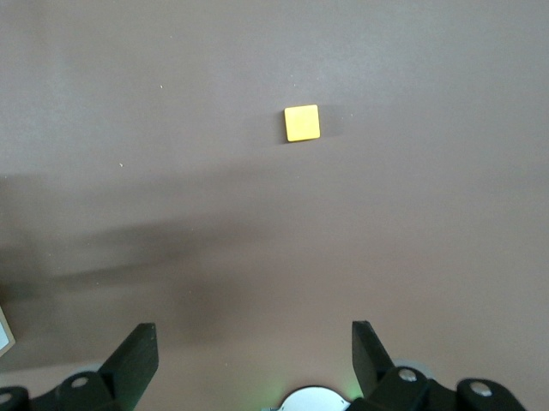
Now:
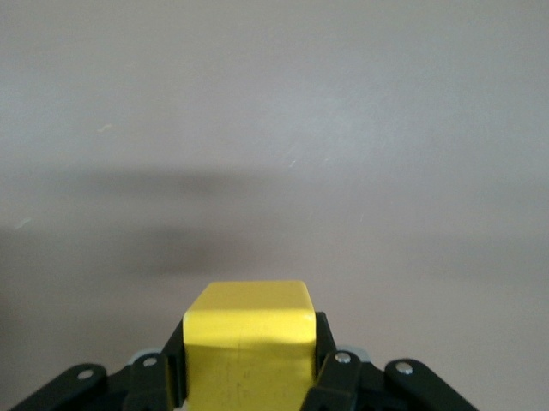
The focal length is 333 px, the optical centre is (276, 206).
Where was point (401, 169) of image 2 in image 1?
[374, 74]
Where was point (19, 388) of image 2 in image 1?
[141, 282]
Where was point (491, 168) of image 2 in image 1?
[443, 59]
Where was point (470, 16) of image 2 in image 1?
out of view
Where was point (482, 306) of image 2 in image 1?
[455, 166]
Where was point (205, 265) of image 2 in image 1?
[248, 173]
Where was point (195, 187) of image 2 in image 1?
[230, 118]
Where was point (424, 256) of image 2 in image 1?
[404, 136]
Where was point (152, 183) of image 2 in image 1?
[200, 121]
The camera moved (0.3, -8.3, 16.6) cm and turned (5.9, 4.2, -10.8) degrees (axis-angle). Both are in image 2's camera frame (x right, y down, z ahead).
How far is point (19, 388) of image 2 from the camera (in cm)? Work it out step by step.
In image 1: (141, 282)
Lens distortion: small
Corrected for the turn = (141, 282) rotated by (-5.9, -4.2, 10.8) degrees = (92, 291)
Shift in y = 291 - 388 = -97 px
Pixels from centre = 291 - 206 = 85 px
Depth = (focal length · move down - pixels from centre · move ahead) / shift = (333 · (-8.3) - 85 · 16.6) / (-97) = (-2763.9 - 1411) / (-97) = -4174.9 / (-97) = 43.0 cm
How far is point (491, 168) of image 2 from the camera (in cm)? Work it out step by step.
In image 1: (443, 59)
Lens distortion: small
Corrected for the turn = (443, 59) rotated by (-5.9, -4.2, 10.8) degrees = (428, 131)
Shift in x = 428 - 491 = -63 px
Pixels from centre = 428 - 276 = 152 px
Depth = (focal length · move right - pixels from centre · move ahead) / shift = (333 · 0.3 - 152 · 16.6) / (-63) = (99.9 - 2523.2) / (-63) = -2423.3 / (-63) = 38.5 cm
